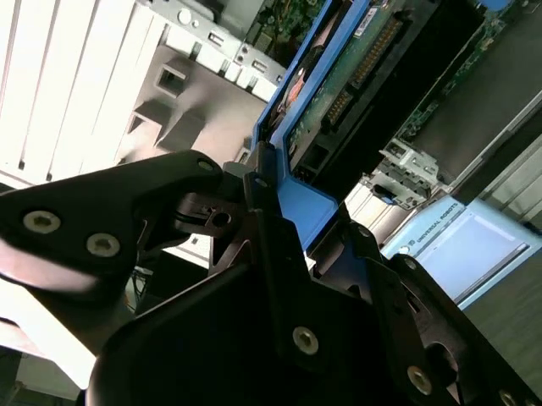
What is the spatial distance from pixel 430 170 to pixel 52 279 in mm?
309

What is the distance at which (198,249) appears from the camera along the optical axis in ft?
1.87

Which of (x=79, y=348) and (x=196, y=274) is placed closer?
(x=79, y=348)

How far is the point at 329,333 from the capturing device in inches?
2.80

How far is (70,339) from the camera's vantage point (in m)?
0.06

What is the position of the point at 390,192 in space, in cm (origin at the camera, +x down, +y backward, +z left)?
(-0.9, -36.2, -13.0)

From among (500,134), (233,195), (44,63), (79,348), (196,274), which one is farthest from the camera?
(196,274)

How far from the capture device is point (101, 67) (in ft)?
1.39

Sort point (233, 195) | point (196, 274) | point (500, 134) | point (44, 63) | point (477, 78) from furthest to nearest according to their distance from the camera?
point (196, 274), point (44, 63), point (477, 78), point (500, 134), point (233, 195)

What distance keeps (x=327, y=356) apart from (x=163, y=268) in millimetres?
1384

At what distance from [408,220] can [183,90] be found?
37.2 centimetres

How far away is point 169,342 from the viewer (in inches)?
2.37

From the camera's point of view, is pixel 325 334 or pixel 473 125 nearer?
pixel 325 334

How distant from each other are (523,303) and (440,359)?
7.446ft

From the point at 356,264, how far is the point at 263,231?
0.121 feet

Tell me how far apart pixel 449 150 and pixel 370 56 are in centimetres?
28.8

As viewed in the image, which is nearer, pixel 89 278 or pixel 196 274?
pixel 89 278

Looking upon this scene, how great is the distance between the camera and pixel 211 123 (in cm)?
45.0

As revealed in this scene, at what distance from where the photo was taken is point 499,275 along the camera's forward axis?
578 mm

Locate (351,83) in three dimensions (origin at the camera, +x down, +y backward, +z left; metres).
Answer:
(-0.043, -0.122, -0.029)

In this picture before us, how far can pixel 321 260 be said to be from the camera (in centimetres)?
13.2

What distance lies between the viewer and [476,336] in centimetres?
9.7

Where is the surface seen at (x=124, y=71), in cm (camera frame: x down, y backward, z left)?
(-16.6, -42.4, 18.6)
